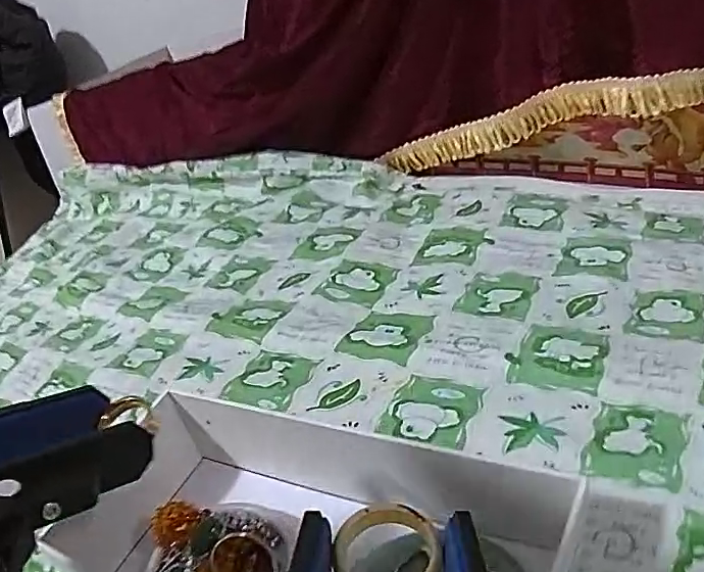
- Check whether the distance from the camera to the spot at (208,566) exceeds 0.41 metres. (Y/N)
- N
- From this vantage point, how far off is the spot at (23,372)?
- approx. 0.400 metres
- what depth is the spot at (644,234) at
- approx. 0.364 metres
